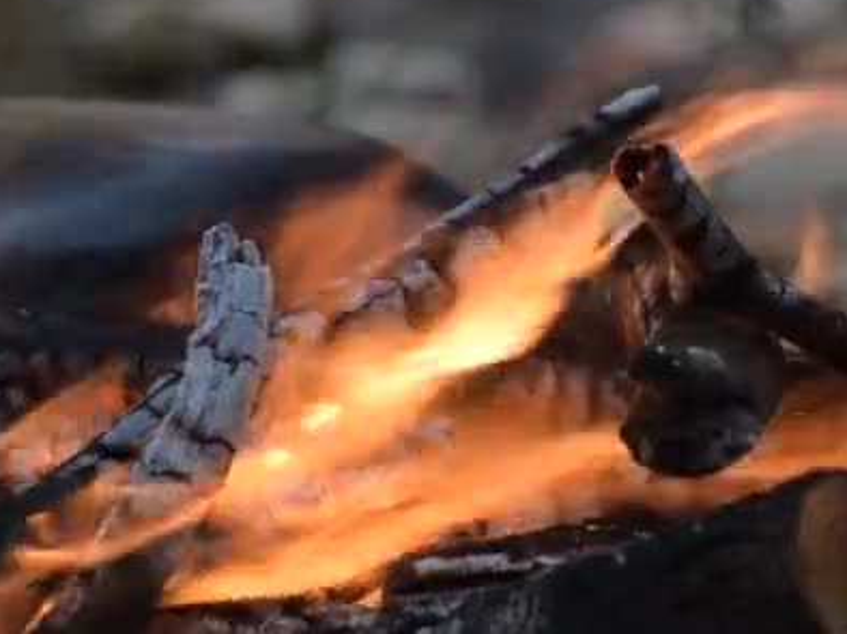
Question: how far away is the gray rock seen at (727, 11) from the camera in this shot
(A) 2.52 m
(B) 1.35 m
(C) 0.38 m
(D) 0.72 m
Answer: (A)

Question: Is the spot at (265, 63) or is the wooden log seen at (164, 428) the farther one from the camera?
(A) the spot at (265, 63)
(B) the wooden log seen at (164, 428)
Answer: (A)

Question: Work out how far the log seen at (357, 299) is from the camera's viewpoint.
(A) 2.07 m
(B) 1.45 m
Answer: (B)

Question: does the spot at (596, 228) exceed 0.9 m in distance from the camera
(A) Yes
(B) No
Answer: (A)

